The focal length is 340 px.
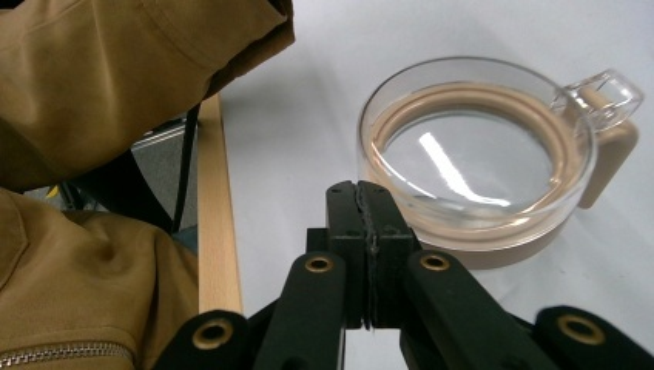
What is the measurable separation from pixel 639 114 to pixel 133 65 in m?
0.332

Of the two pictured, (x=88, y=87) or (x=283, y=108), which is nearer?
(x=88, y=87)

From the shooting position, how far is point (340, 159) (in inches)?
9.94

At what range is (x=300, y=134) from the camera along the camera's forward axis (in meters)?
0.274

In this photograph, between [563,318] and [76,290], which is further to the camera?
[76,290]

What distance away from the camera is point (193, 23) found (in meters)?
0.205

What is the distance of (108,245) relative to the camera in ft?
0.826

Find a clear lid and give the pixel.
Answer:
[472, 154]

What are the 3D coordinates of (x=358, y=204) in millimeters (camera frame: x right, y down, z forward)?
(9, 5, 93)

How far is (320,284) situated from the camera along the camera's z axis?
0.209 ft

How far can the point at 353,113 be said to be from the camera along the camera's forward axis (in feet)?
0.902

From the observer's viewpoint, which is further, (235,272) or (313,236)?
(235,272)

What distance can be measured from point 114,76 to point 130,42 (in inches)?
1.06

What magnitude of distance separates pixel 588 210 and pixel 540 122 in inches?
4.08

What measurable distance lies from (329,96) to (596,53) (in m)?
0.209

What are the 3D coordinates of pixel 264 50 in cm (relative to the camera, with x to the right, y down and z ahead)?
(-4.6, -10.1, 25.0)

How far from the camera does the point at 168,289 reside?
0.828ft

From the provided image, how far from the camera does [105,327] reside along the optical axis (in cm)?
19.8
